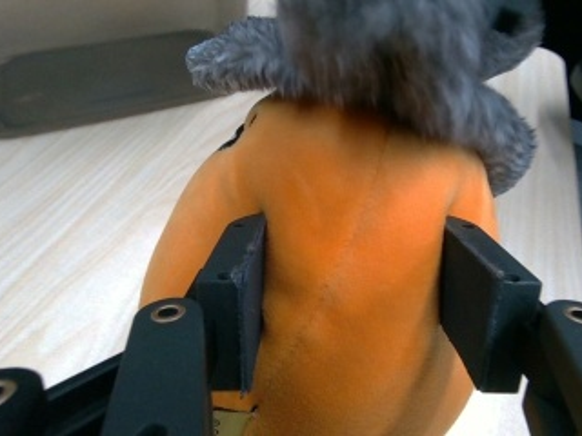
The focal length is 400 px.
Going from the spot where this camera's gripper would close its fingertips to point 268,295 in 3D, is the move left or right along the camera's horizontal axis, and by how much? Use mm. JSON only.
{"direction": "left", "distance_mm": 22}

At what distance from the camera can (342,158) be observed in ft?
0.29

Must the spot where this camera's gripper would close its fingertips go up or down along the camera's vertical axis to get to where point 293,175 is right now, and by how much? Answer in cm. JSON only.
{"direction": "up", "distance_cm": 1.8}

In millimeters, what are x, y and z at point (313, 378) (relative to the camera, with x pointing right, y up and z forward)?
(5, -35, 86)

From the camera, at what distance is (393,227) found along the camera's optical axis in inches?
3.35

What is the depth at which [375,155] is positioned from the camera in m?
0.09

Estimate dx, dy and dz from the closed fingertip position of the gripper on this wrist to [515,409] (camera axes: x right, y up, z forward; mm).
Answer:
(85, -79, 58)

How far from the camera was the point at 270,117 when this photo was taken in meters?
0.10

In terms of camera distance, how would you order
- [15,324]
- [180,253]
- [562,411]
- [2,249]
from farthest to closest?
[2,249] > [15,324] > [180,253] > [562,411]

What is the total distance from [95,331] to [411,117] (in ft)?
0.59

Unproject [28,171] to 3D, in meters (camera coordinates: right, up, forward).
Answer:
(-0.170, 0.030, 0.265)

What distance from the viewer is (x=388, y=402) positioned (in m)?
0.09

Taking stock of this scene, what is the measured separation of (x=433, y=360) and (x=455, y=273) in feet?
0.07

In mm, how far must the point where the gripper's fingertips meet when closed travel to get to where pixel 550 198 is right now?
211

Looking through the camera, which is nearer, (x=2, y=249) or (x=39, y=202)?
(x=2, y=249)

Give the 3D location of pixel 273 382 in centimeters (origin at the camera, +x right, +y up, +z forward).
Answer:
(-0.4, -3.7, 8.8)

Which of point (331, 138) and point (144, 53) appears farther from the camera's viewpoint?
point (144, 53)

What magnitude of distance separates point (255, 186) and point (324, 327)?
3.8cm

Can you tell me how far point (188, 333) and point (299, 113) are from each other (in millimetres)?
58

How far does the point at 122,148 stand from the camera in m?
0.28

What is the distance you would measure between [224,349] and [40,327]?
166 mm

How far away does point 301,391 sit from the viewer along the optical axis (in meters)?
0.09

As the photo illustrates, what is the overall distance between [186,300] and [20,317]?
17.5 cm

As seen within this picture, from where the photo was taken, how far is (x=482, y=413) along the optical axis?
0.17 metres

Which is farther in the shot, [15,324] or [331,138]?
[15,324]

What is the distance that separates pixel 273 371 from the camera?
88mm

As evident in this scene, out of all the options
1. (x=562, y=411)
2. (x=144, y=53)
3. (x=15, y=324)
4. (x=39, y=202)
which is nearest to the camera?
(x=562, y=411)
